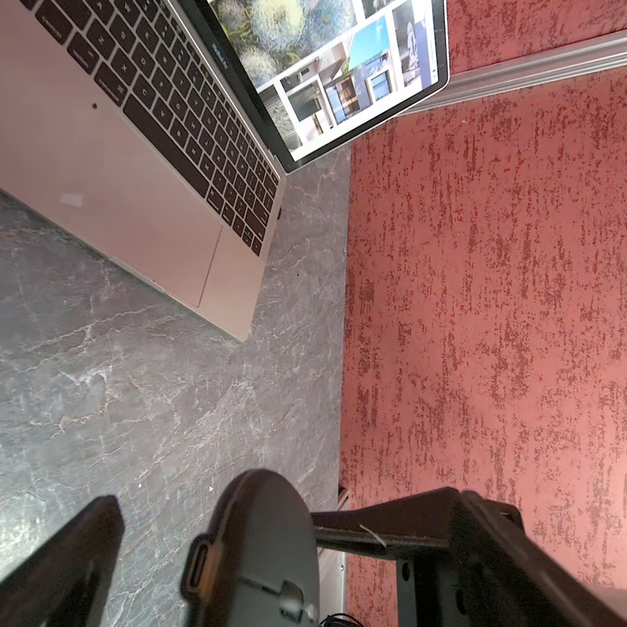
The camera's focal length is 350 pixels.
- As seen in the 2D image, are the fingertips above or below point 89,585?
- The fingertips appear above point 89,585 in the 2D image.
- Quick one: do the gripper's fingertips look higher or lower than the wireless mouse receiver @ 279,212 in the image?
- The gripper's fingertips are lower in the image.
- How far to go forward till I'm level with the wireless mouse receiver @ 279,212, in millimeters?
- Looking down the gripper's axis, the fingertips are behind the wireless mouse receiver @ 279,212 by 392 mm.
